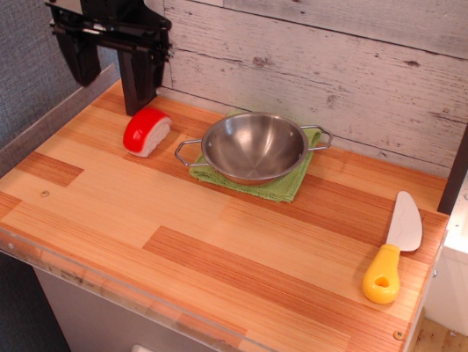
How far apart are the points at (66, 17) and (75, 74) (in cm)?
4.5
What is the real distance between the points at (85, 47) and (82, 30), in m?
0.024
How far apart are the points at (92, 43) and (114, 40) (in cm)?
2.2
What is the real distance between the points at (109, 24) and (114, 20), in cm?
0.5
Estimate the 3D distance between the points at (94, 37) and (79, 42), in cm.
1.6
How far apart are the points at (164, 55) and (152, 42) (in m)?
0.013
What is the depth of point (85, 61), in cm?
43.2
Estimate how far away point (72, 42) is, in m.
0.409
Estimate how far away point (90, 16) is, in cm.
38.7
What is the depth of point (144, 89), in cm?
41.7
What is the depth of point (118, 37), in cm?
40.4
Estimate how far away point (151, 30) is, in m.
0.382
